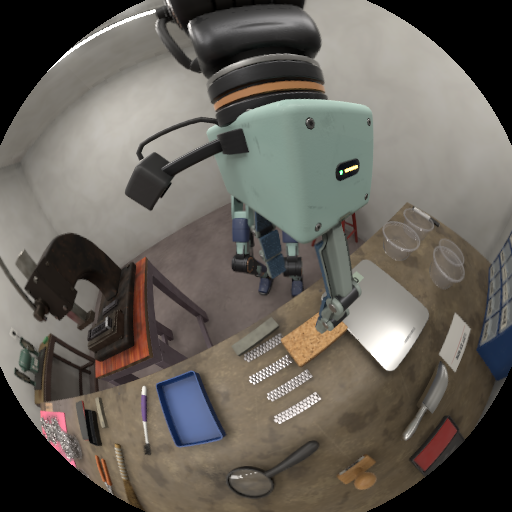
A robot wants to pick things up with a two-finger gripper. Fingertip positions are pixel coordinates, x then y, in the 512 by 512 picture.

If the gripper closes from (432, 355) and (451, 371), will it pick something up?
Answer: No

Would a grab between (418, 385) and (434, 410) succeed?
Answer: Yes

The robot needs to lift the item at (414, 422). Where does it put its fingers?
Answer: [[409, 404], [431, 416]]

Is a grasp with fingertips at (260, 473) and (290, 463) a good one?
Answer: No

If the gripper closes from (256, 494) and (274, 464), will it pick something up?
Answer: No

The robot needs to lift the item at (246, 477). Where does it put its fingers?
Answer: [[271, 461], [273, 495]]

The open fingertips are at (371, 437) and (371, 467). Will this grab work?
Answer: No

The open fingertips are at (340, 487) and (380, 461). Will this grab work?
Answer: Yes

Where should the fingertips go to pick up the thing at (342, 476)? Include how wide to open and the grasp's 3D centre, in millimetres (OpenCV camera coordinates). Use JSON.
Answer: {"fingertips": [[346, 487], [376, 464]], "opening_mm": 56, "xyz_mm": [151, 315, 40]}

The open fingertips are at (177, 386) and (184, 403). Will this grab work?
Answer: No

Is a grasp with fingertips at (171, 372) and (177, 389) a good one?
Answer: Yes

